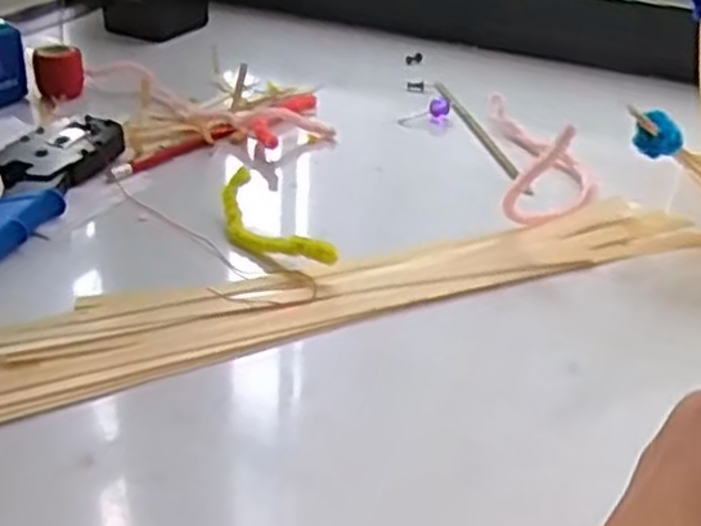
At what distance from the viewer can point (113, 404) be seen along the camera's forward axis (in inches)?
49.37

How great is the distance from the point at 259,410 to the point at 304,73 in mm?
725

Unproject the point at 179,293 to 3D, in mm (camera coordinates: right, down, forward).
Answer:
(-80, 14, 398)

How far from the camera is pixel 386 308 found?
40.4cm

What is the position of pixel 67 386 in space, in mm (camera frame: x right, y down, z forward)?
(-117, 51, 346)

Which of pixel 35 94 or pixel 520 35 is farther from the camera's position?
pixel 520 35

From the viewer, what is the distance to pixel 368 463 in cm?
128.0

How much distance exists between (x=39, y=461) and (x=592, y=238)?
98.3 cm

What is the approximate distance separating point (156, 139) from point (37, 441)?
76.9 centimetres

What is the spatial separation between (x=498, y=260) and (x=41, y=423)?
914 mm

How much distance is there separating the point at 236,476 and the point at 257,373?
7.05 inches

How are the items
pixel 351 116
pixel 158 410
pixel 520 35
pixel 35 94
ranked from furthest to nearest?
pixel 158 410, pixel 520 35, pixel 351 116, pixel 35 94

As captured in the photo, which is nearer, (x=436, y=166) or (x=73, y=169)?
(x=73, y=169)

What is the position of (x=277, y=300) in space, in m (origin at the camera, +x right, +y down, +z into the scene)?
(-0.034, 0.017, 0.395)

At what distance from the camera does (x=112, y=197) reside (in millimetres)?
489

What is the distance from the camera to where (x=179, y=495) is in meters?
1.350

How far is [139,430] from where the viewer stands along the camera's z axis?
4.262 ft

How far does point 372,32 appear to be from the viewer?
32.95 inches

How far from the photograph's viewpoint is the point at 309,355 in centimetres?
123.1

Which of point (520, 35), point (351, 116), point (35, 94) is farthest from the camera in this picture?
point (520, 35)

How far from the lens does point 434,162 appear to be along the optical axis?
31.06 inches

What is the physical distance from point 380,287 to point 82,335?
139 mm

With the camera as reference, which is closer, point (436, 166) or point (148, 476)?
point (436, 166)
